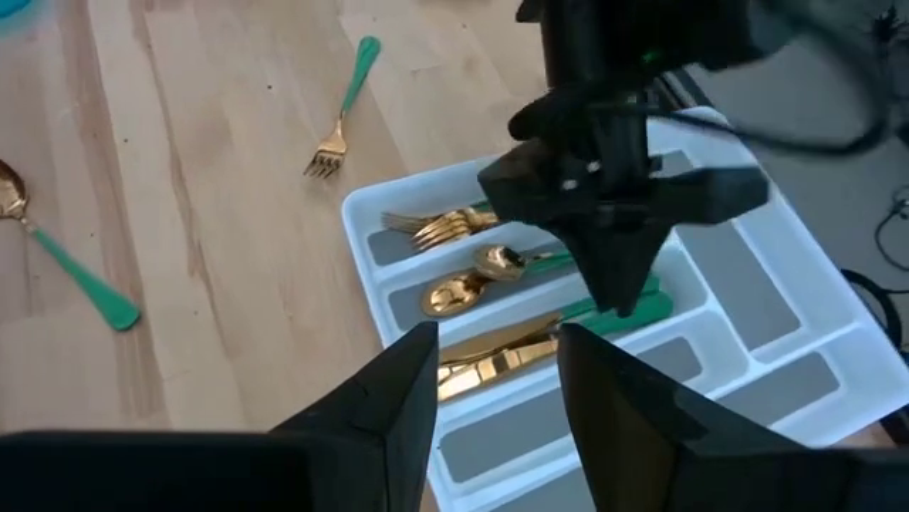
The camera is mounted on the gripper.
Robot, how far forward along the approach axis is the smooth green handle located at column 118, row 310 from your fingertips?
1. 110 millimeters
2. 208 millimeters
2
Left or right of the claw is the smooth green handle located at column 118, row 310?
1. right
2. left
2
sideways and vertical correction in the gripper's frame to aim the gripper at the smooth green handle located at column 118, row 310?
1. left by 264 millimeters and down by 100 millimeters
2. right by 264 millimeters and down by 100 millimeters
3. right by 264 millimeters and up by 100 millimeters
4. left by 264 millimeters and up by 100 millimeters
1
